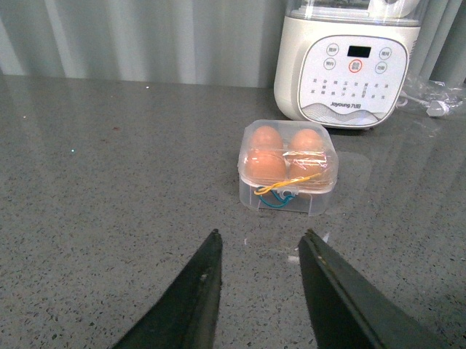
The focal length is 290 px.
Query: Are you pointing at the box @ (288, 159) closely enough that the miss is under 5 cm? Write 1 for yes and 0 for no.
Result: 0
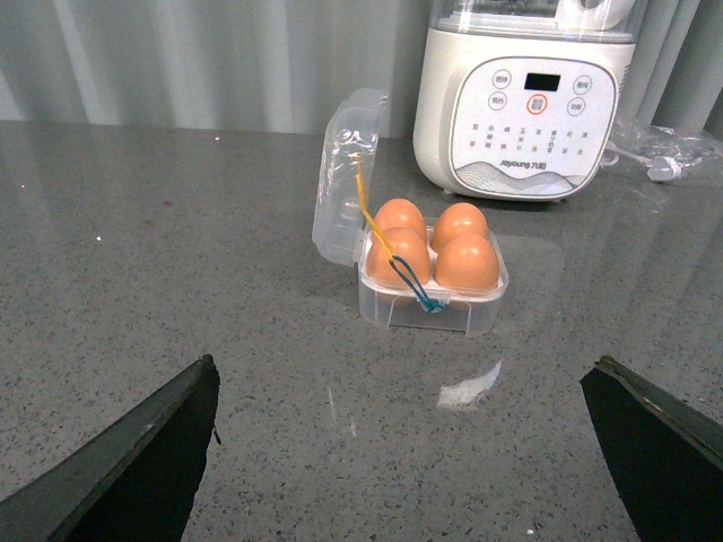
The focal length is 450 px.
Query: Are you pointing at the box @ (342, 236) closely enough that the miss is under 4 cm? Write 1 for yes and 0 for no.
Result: 0
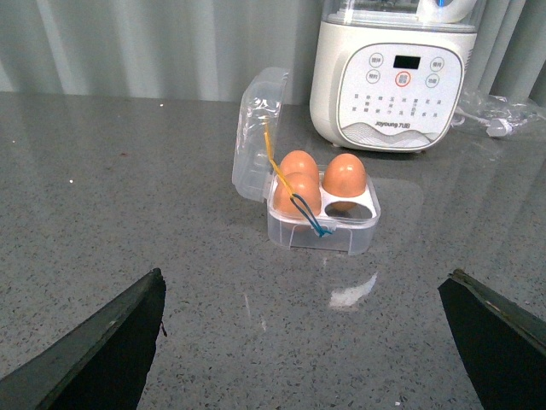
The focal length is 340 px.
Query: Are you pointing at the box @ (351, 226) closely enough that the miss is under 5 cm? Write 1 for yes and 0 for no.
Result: 0
